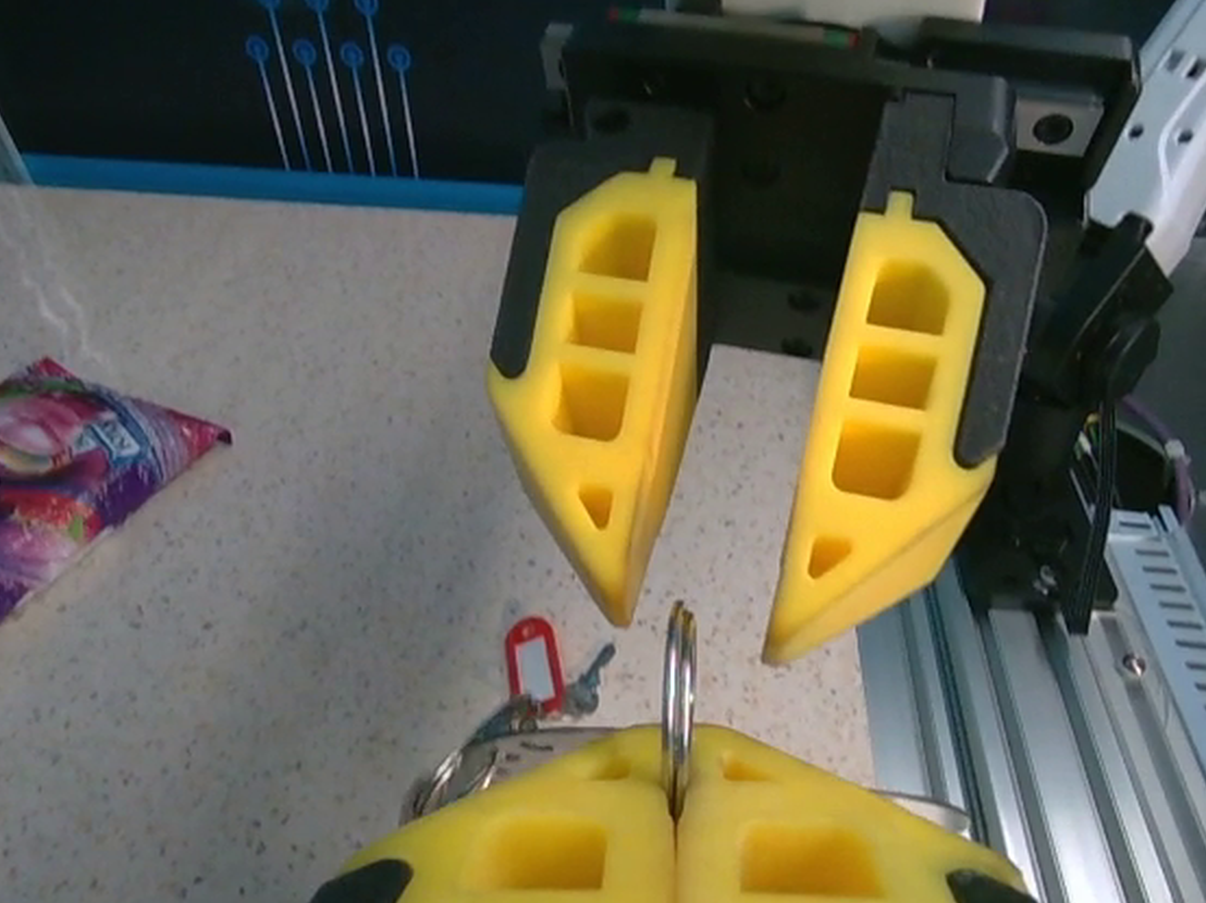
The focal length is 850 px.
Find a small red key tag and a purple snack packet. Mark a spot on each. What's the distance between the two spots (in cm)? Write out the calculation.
Small red key tag: at (532, 653), depth ≈ 36.7 cm
Purple snack packet: at (68, 455), depth ≈ 40.1 cm
Difference in the image plane ≈ 24.4 cm
Depth difference = 40.1 − 36.7 = 3.4 cm
Straight-line distance = √(difference in the image plane² + depth difference²) = √(24.4² + 3.4²) = 24.6 cm
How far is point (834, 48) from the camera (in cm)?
12.9
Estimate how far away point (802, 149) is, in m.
0.137
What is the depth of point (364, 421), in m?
0.474
